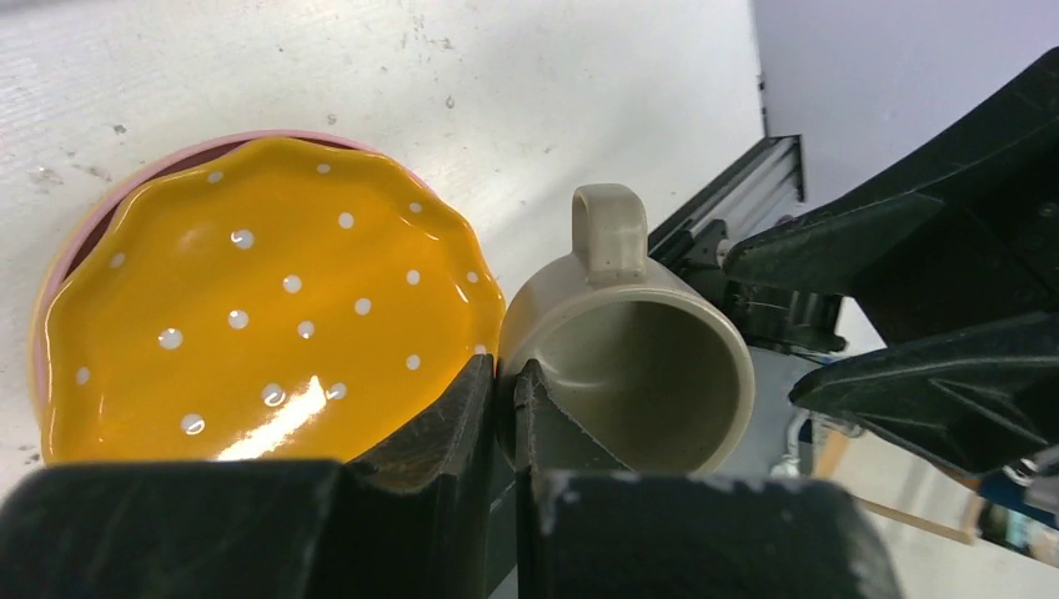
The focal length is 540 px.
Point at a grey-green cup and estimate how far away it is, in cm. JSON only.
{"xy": [641, 355], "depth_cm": 17.0}
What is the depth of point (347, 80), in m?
0.29
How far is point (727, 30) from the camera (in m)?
0.54
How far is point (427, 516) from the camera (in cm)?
4.9
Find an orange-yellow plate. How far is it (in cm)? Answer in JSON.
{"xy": [277, 308], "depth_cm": 23.8}
